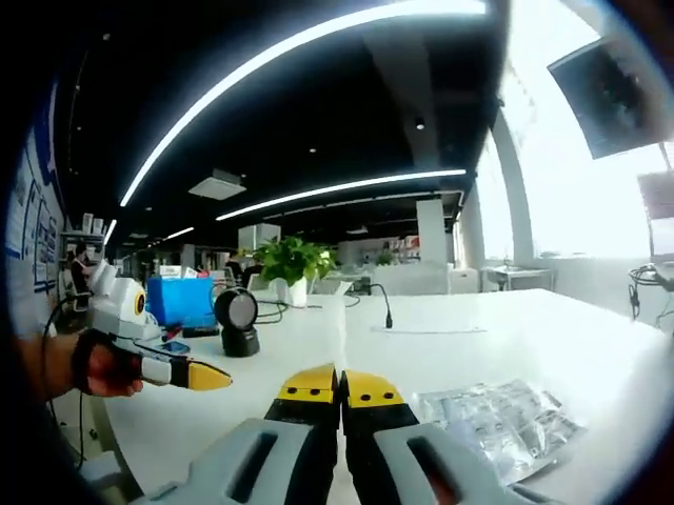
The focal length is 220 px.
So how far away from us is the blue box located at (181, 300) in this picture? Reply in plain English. 1.8 ft or so.
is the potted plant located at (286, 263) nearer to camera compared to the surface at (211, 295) no
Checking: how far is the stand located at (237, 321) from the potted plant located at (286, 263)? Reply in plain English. 1.8 ft or so.
